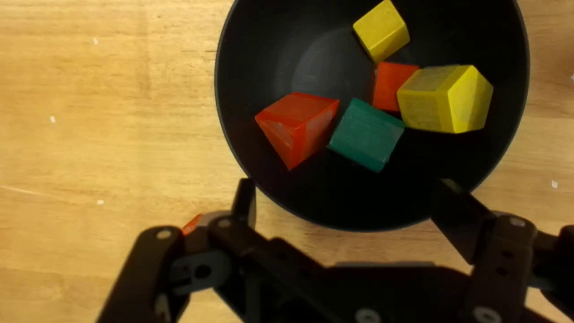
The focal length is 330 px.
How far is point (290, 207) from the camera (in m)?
0.198
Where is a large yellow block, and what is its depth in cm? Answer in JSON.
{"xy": [444, 99], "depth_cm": 18.3}
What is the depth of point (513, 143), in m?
0.244
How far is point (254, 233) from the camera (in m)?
0.107
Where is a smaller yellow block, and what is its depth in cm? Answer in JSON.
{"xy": [380, 30], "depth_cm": 21.7}
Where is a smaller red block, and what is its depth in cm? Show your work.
Position in the image: (393, 85)
Endpoints: (381, 109), (400, 63)
Apparent size = √((400 − 381)² + (109 − 63)²) = 50 px
Physical size ≈ 3.3 cm
Depth = focal length × physical size ÷ apparent size = 330 × 3.3 ÷ 50 = 21.8 cm
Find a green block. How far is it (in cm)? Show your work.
Position in the image: (367, 135)
Endpoints: (339, 122), (393, 149)
Apparent size = √((393 − 339)² + (149 − 122)²) = 60 px
Physical size ≈ 4.0 cm
Depth = focal length × physical size ÷ apparent size = 330 × 4.0 ÷ 60 = 22.0 cm
